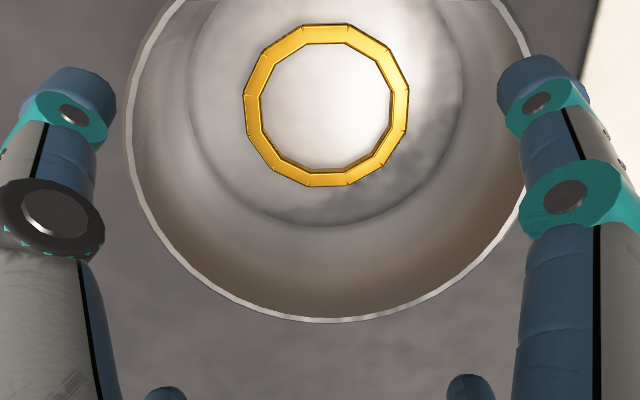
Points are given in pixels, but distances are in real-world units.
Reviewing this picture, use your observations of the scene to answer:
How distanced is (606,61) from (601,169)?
256 millimetres

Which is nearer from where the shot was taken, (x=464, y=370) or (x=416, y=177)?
(x=416, y=177)

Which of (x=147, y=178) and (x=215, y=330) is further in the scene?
(x=215, y=330)

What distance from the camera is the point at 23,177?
6.3 centimetres

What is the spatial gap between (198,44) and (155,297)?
0.20m

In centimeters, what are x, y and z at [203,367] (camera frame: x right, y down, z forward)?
(-10.2, 14.7, 37.6)

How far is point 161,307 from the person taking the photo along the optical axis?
0.34 meters

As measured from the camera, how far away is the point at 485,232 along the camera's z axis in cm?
21.4

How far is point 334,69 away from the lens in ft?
0.85

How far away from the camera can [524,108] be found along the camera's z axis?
84mm

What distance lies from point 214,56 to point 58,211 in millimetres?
212

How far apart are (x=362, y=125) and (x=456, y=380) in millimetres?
170

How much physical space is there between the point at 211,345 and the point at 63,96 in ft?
1.05

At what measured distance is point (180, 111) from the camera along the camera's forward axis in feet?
0.82

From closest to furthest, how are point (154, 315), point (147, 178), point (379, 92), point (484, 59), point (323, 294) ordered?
point (147, 178) < point (484, 59) < point (323, 294) < point (379, 92) < point (154, 315)

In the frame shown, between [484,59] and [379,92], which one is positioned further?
[379,92]

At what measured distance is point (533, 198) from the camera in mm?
66

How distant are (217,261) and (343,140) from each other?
0.11 m

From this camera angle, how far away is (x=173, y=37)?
188 millimetres

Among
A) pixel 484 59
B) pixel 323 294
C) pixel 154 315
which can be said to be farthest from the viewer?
pixel 154 315

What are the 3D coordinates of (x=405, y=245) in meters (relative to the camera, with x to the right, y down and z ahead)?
(0.052, 0.028, 0.261)

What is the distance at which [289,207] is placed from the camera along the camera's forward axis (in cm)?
30.0

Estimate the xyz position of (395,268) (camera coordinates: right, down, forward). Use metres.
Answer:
(0.044, 0.040, 0.249)
